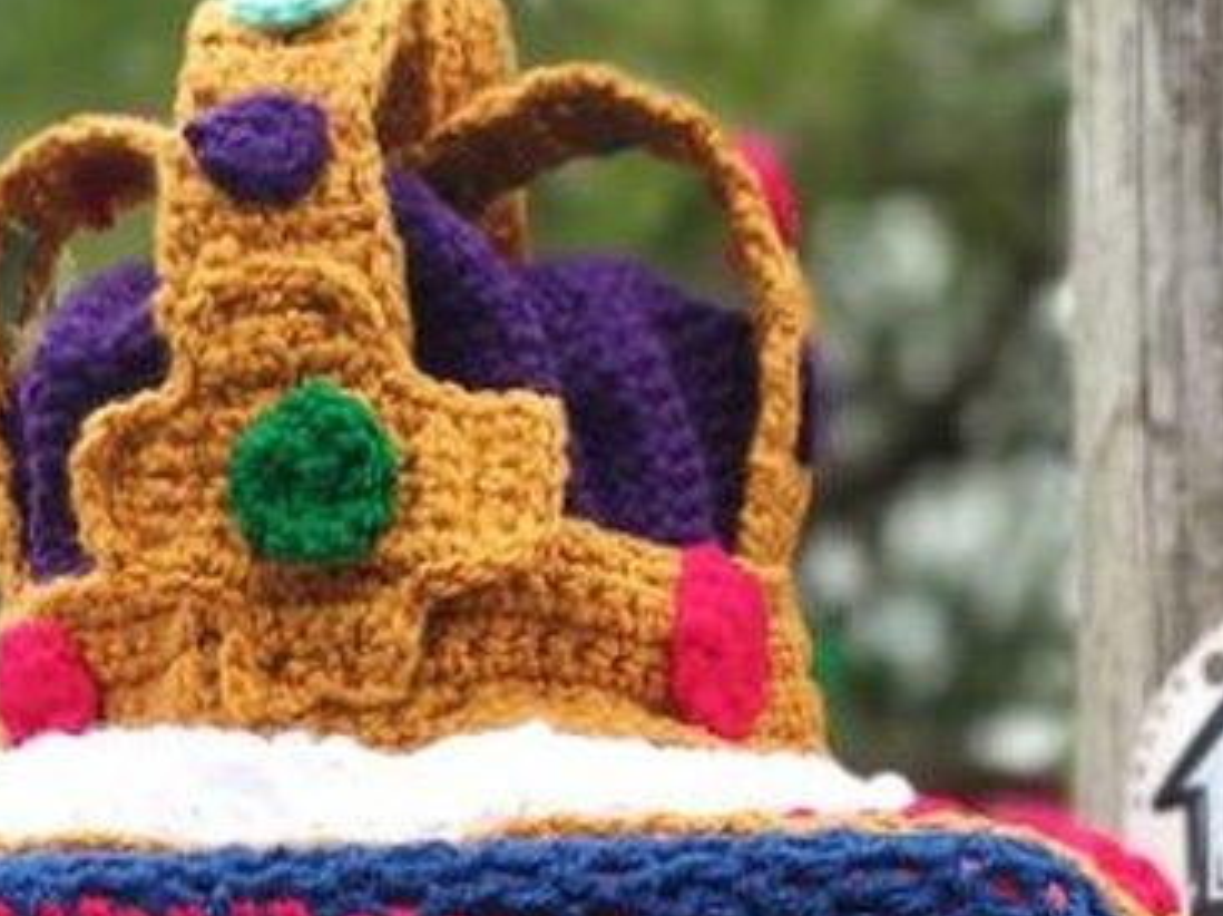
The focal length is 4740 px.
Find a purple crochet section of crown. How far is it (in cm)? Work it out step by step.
Position in the image: (459, 335)
Edge pixels: (45, 329), (813, 389)
Apparent size = √((813 - 45)² + (389 - 329)²) = 770 px
Physical size ≈ 14.0 cm
Depth = focal length × physical size / apparent size = 4740 × 14.0 / 770 = 86.2 cm
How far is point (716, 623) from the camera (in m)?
0.844
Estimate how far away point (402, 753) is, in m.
0.823
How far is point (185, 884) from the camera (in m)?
0.771
